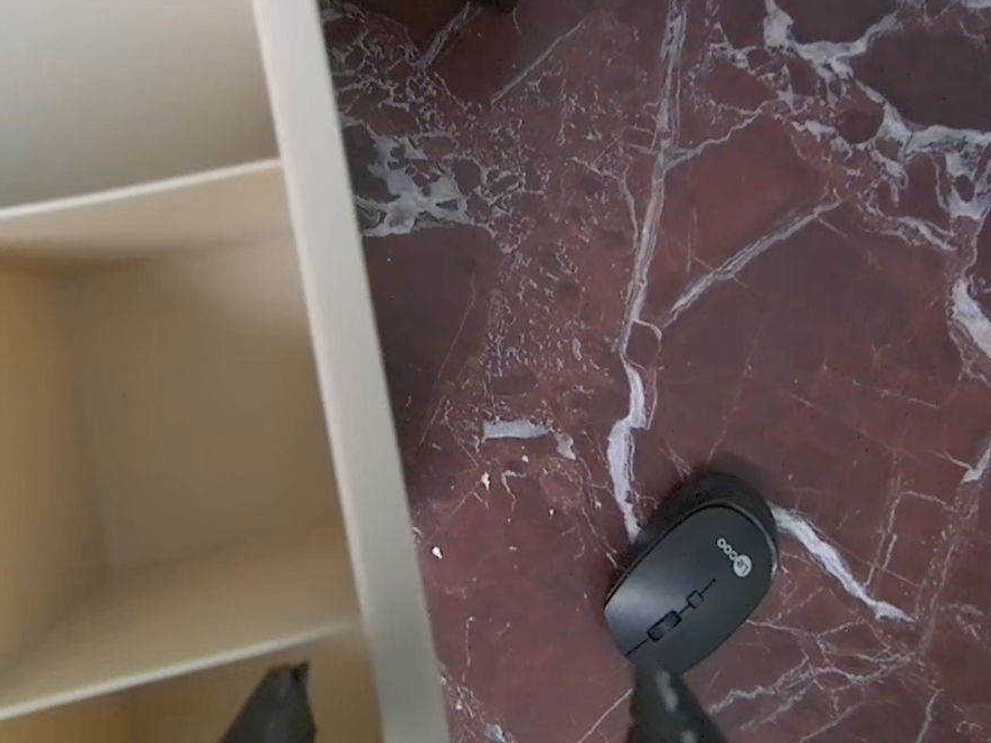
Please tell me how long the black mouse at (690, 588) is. Around 9.8 centimeters long.
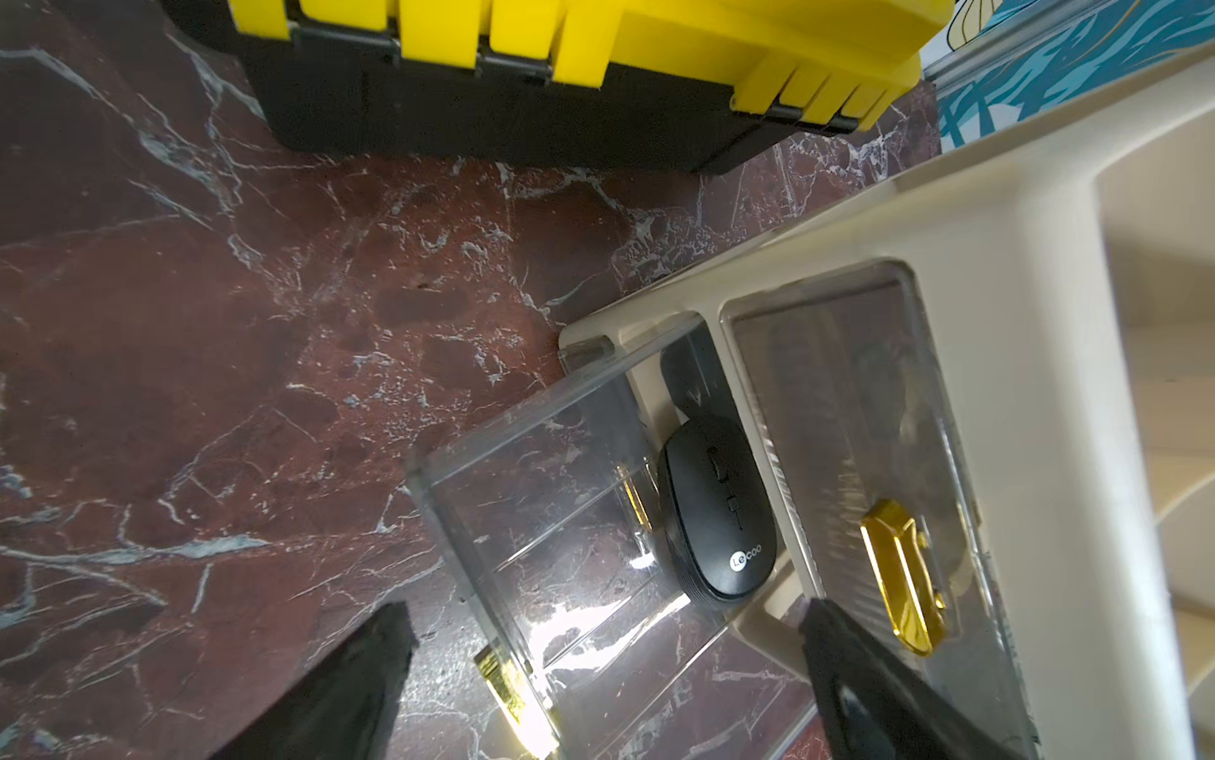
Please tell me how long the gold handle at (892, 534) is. Around 4.9 centimeters long.
